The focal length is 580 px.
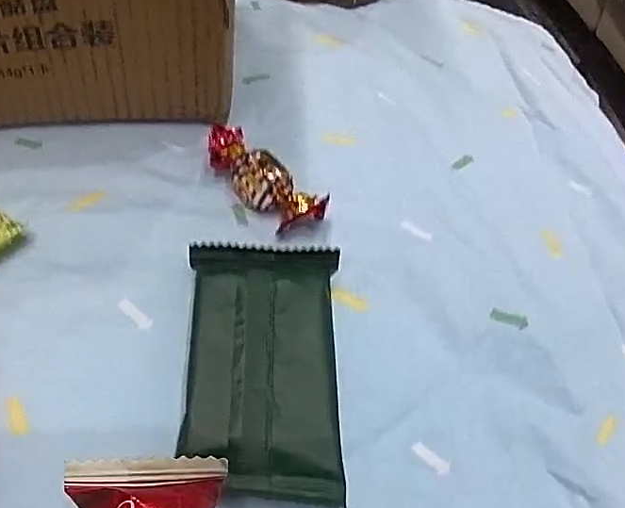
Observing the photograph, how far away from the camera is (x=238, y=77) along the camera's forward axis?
299mm

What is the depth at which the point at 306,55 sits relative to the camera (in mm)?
325

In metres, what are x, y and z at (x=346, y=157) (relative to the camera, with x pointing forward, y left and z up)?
(0.268, -0.017, 0.045)

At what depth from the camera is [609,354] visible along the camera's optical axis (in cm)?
22.2

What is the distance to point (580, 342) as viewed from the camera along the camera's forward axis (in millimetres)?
223

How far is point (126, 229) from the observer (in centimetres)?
22.1

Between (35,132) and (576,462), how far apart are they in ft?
0.89

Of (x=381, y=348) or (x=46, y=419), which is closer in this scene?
(x=46, y=419)

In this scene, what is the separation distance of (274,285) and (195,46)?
0.11 m

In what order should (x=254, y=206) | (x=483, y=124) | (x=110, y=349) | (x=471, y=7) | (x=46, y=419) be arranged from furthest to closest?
(x=471, y=7) > (x=483, y=124) > (x=254, y=206) > (x=110, y=349) > (x=46, y=419)

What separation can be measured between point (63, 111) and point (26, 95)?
19 millimetres

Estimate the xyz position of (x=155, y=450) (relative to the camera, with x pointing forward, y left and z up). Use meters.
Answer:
(0.165, 0.047, -0.060)

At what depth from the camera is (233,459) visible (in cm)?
16.2

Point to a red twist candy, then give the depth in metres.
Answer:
[263,177], 0.230 metres

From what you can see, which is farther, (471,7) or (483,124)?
(471,7)

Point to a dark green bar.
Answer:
[263, 375]

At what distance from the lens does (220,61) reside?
0.24 m

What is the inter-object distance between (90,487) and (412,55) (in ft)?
1.03

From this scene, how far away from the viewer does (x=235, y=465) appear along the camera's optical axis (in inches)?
6.34
